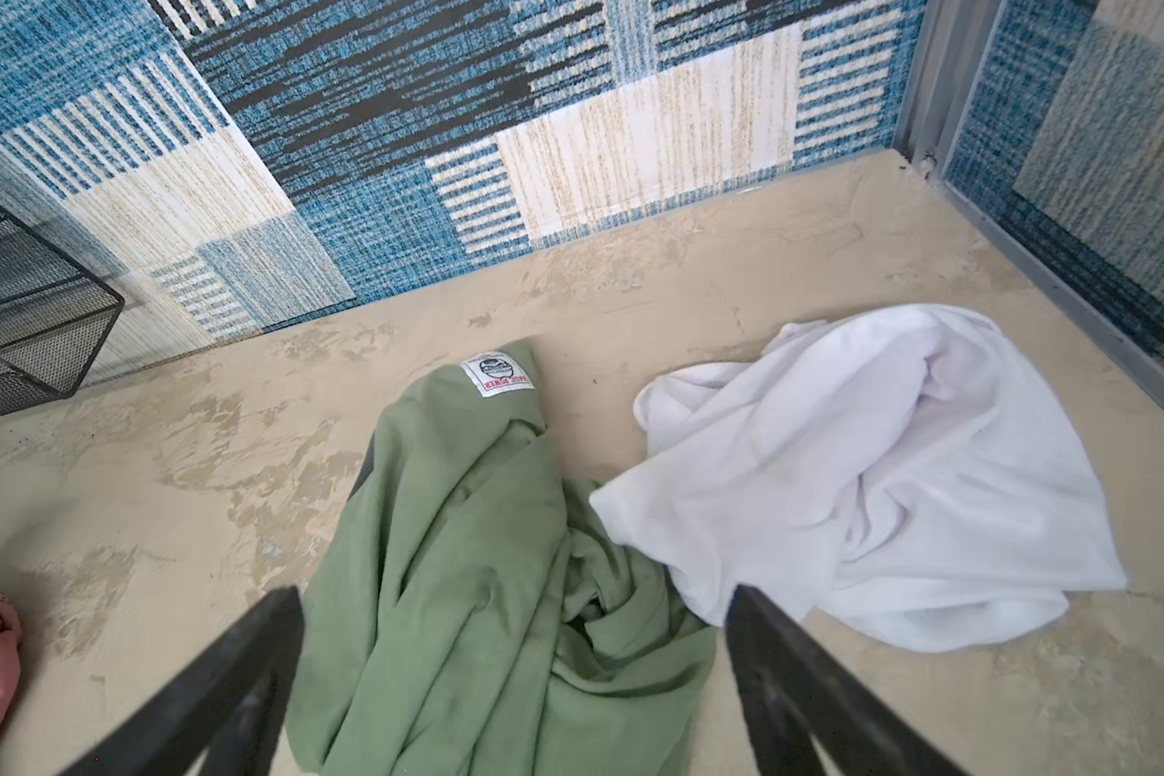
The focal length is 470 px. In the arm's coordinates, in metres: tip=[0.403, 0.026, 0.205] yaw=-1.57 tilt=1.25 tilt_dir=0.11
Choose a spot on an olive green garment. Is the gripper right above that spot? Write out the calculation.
Olive green garment: pixel (487, 592)
Going straight down, the gripper lands at: (621, 727)
Offset right in the image: about -0.052 m
Offset up in the image: about 0.049 m
Image right, in the arm's axes = (cos(yaw), sin(yaw)) = (cos(-1.57), sin(-1.57)) = (0.001, -1.000)
Image up, in the arm's axes = (-sin(yaw), cos(yaw)) = (1.000, 0.001)
Move = offset right * image right + offset up * image up = -0.052 * (0.001, -1.000) + 0.049 * (1.000, 0.001) = (0.049, 0.052) m
Goal = tip + move = (0.403, 0.026) + (0.049, 0.052) = (0.452, 0.078) m
Distance to move = sqrt(0.049^2 + 0.052^2) = 0.071 m
Lined up (within 0.02 m)? 0.071 >= 0.02, so no
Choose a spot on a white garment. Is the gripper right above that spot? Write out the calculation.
White garment: pixel (867, 474)
Going straight down, the gripper lands at: (621, 727)
Offset right in the image: about 0.122 m
Offset up in the image: about 0.074 m
Image right, in the arm's axes = (cos(yaw), sin(yaw)) = (cos(-1.57), sin(-1.57)) = (0.001, -1.000)
Image up, in the arm's axes = (-sin(yaw), cos(yaw)) = (1.000, 0.001)
Move = offset right * image right + offset up * image up = 0.122 * (0.001, -1.000) + 0.074 * (1.000, 0.001) = (0.074, -0.122) m
Goal = tip + move = (0.403, 0.026) + (0.074, -0.122) = (0.477, -0.096) m
Distance to move = sqrt(0.074^2 + (-0.122)^2) = 0.143 m
Lined up (within 0.02 m)? 0.143 >= 0.02, so no
